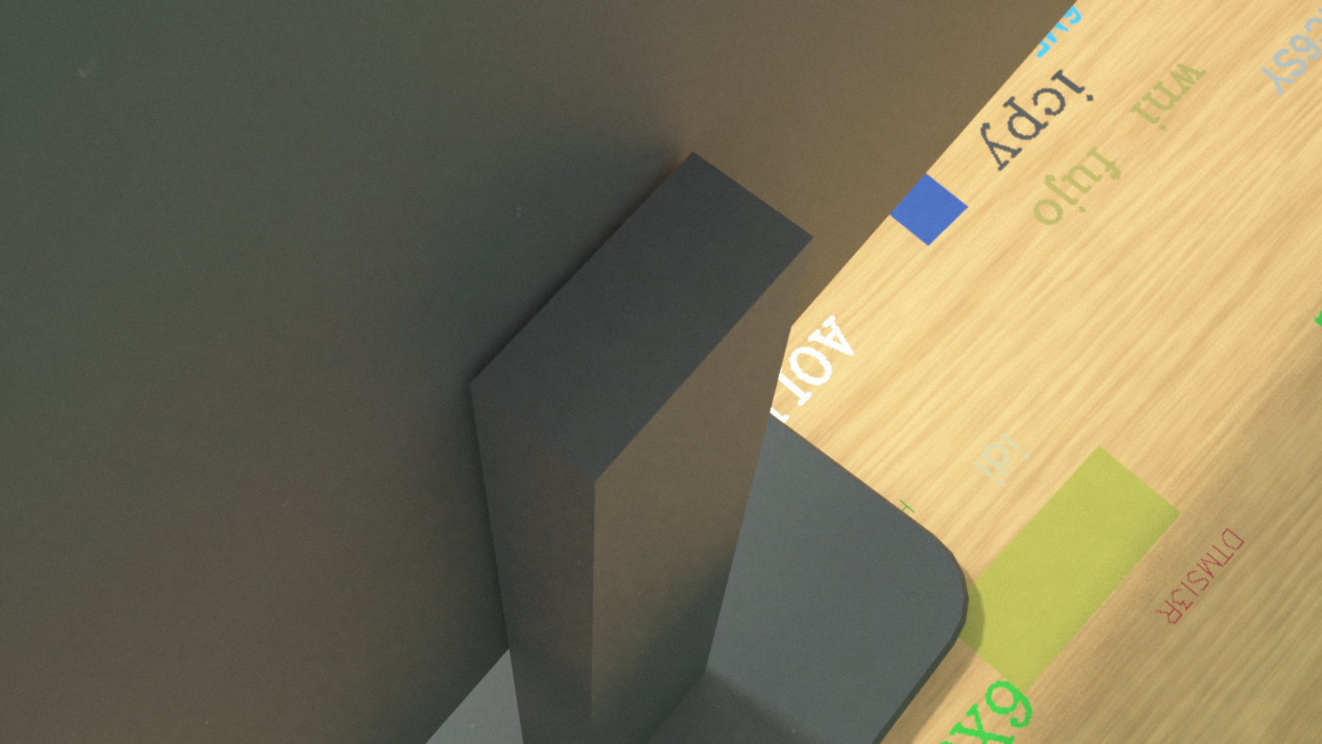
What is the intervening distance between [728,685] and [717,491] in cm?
18.7

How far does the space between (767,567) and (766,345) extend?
0.248 meters

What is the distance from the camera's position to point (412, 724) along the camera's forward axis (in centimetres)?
36.8

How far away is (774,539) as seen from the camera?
0.535 m

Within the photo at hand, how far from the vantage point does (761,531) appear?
21.11 inches

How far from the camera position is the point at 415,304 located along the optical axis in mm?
226

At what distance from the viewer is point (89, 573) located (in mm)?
196

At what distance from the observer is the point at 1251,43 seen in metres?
0.637

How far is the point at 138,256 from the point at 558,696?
25.1 cm

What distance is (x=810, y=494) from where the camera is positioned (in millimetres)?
542

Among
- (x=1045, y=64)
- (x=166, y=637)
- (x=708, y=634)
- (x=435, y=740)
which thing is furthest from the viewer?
(x=1045, y=64)

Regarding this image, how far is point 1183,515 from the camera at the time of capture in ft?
1.822

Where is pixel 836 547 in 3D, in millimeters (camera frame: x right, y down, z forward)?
(56, 56, 535)

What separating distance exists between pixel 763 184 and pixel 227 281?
0.168 metres

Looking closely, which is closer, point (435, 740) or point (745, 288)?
point (745, 288)

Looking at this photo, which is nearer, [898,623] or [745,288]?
[745,288]

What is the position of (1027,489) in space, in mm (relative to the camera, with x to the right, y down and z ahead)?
(121, 39, 557)

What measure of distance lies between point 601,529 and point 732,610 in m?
0.255

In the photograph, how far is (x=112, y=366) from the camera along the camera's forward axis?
0.562 ft

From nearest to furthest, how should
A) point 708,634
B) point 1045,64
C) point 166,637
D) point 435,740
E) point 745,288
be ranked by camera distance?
1. point 166,637
2. point 745,288
3. point 708,634
4. point 435,740
5. point 1045,64

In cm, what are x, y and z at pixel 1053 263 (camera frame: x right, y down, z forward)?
(13.8, -3.8, 59.3)

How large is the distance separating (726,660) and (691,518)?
0.191m

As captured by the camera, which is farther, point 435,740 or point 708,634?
point 435,740
